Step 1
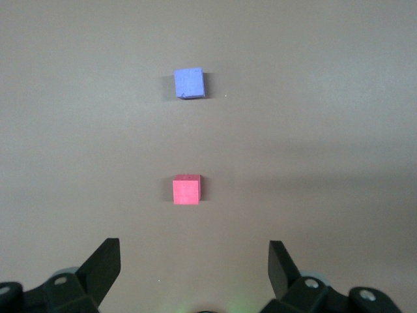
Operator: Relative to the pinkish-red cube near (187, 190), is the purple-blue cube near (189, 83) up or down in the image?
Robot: up
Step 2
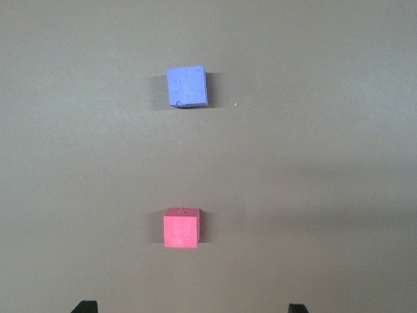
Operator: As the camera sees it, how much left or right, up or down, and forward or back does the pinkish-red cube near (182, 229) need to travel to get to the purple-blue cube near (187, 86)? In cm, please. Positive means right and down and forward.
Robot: 1.3, -23.7, -5.2
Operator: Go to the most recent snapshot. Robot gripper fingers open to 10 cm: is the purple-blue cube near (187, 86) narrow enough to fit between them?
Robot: Yes
